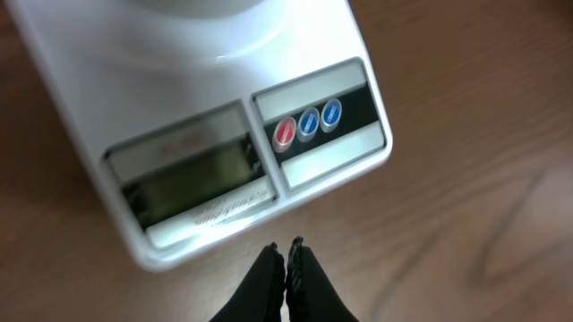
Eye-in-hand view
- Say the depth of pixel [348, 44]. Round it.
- 16 cm
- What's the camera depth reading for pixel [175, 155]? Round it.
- 14 cm
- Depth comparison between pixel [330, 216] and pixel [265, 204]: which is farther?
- pixel [330, 216]
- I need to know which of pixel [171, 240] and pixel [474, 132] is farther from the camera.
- pixel [474, 132]
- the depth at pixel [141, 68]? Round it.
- 13 cm
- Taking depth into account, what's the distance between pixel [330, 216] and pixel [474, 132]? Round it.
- 13 cm
